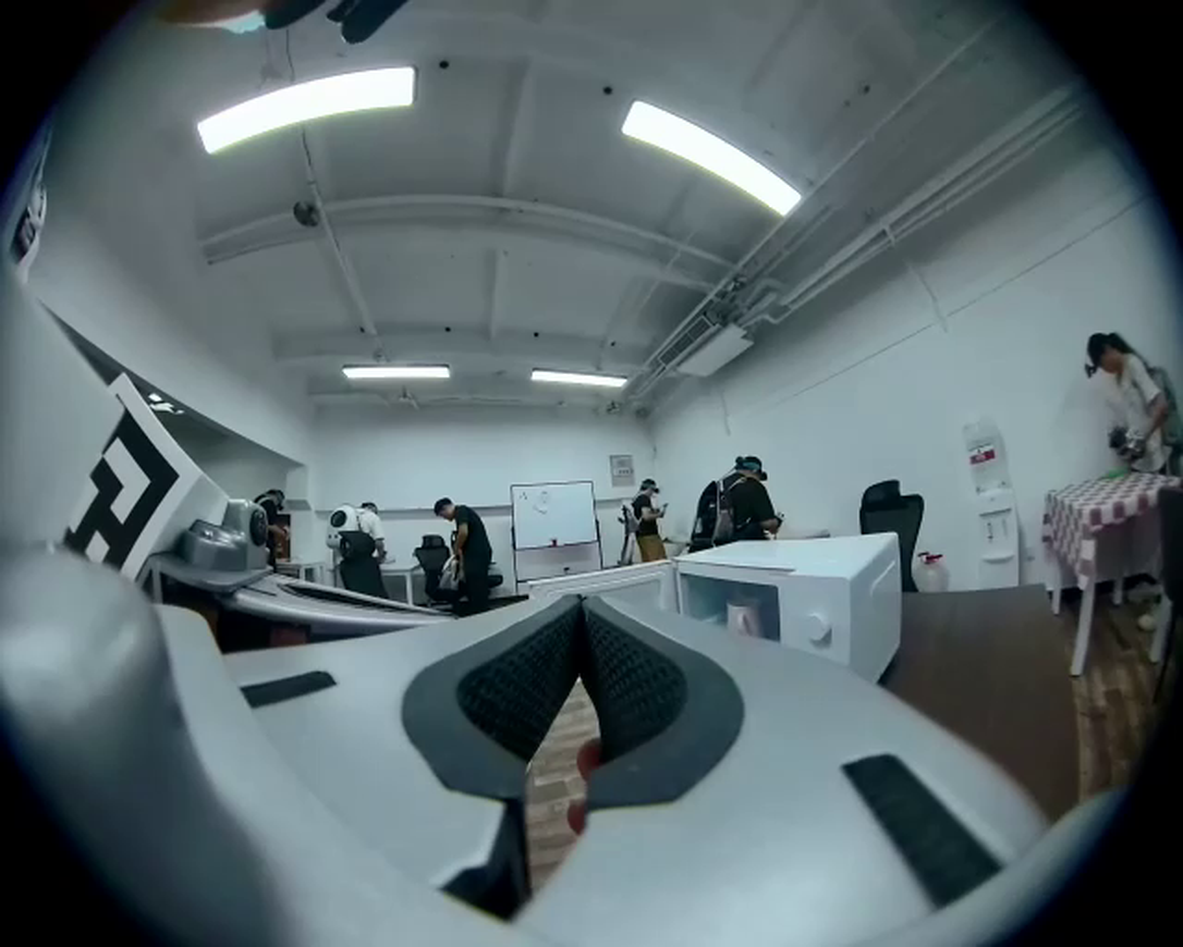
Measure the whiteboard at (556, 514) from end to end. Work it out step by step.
Actual span: about 115.2 cm
Opposite edges: (512, 517), (594, 512)
Apparent span = sqrt((594 - 512)^2 + (517 - 512)^2) = 82 px
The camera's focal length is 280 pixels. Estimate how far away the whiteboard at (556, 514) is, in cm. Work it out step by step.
Distance from the camera = focal length * actual span / apparent span = 280 * 115.2 / 82 = 393.4 cm
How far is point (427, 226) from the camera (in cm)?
159.6
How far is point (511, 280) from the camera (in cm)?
243.5
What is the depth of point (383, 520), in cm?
348.4
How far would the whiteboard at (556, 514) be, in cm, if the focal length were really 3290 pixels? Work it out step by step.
Distance from the camera = focal length * actual span / apparent span = 3290 * 115.2 / 82 = 4622.0 cm
